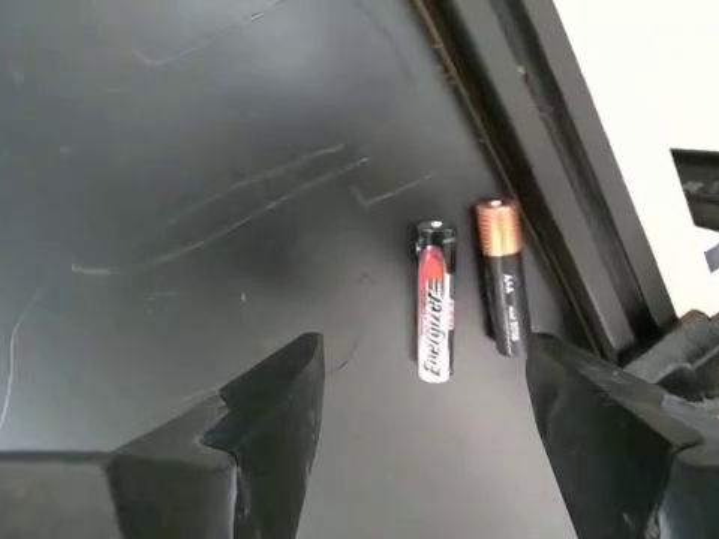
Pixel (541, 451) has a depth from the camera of 15 cm.
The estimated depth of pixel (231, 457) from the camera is 6 cm.
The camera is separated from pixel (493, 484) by 15 cm.
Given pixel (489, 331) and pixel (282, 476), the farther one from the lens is pixel (489, 331).
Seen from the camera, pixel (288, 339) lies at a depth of 13 cm.
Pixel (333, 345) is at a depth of 13 cm.
